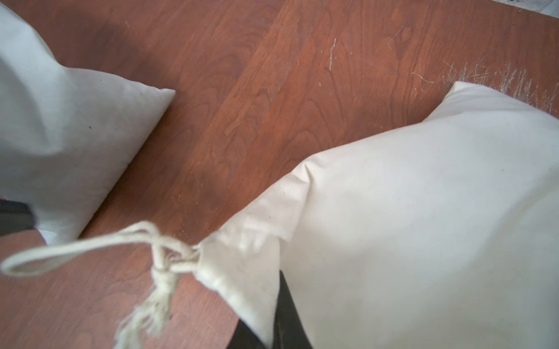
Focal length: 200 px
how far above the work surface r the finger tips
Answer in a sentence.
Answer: To bring its tips level with the work surface, the hand must descend 10.2 centimetres.
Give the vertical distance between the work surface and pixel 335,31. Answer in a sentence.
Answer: Relative to the work surface, the height of pixel 335,31 is 0.0 centimetres.
